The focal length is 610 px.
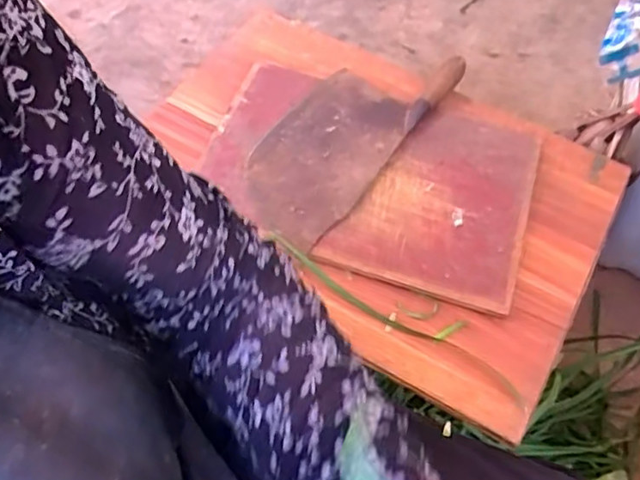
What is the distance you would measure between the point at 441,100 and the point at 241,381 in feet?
2.06

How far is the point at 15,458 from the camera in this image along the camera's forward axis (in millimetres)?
224

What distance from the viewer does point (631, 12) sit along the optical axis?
0.77 m

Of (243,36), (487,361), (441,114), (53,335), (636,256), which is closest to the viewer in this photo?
(53,335)

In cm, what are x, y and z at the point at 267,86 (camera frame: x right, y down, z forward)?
(-7.0, -20.5, 80.5)

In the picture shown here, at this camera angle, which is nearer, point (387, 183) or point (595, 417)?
point (387, 183)

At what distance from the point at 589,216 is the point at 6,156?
676 mm

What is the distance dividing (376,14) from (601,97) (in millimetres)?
552

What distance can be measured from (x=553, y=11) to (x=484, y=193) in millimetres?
1174

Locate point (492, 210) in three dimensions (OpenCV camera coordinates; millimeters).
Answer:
(203, -34, 706)

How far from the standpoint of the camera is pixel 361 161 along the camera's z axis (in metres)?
0.73

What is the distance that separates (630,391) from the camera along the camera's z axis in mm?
890

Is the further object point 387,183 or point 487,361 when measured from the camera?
point 387,183

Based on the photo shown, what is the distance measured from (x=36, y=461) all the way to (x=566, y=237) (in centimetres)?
63.2

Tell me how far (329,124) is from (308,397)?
0.51 m

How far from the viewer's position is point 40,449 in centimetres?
23.4

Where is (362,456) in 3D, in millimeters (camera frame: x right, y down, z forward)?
(19, 95, 269)

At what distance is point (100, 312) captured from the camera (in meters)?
0.31

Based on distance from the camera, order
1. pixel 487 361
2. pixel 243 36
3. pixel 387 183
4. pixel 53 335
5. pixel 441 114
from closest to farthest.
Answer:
pixel 53 335
pixel 487 361
pixel 387 183
pixel 441 114
pixel 243 36

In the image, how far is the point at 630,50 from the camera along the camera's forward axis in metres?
0.80

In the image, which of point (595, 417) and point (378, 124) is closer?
point (378, 124)

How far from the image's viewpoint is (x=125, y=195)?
10.36 inches

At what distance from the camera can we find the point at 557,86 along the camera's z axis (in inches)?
56.48
